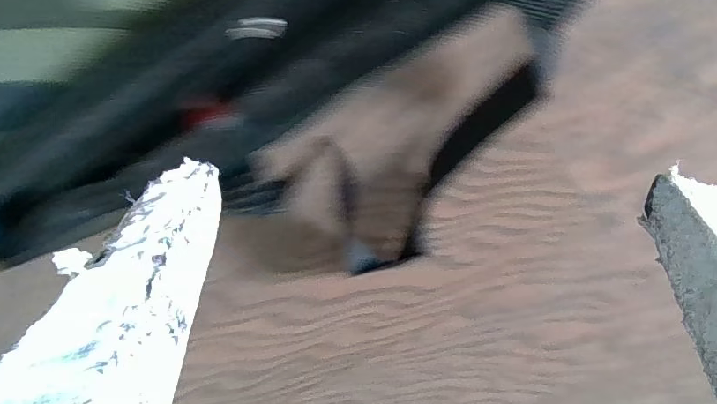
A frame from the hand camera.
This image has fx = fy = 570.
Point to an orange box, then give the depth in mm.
I'd need a view that shows the orange box, and this one doesn't.
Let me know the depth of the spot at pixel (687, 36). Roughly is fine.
319 mm
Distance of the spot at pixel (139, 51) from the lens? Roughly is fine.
157 mm
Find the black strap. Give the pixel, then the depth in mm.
(483, 115), 332 mm
